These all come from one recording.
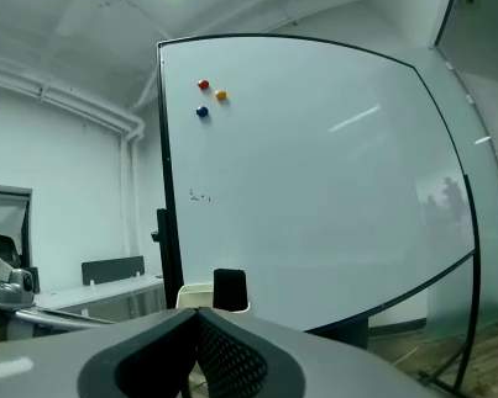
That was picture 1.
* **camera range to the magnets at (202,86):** 45.7 cm.
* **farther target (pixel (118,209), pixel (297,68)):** Pixel (118,209).
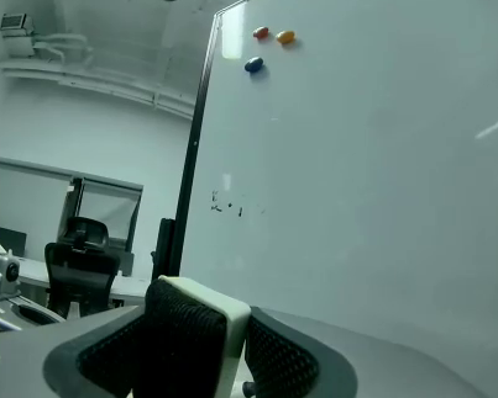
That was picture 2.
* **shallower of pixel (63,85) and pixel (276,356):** Pixel (276,356).
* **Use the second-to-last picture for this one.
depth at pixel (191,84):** 45.6 cm.
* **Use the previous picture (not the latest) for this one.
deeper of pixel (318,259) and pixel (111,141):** Pixel (111,141).
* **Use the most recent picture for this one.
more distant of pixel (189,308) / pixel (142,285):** Pixel (142,285).
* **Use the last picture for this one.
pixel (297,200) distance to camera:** 18.0 cm.
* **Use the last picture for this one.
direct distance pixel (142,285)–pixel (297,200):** 168.8 cm.
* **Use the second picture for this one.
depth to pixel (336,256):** 15.1 cm.
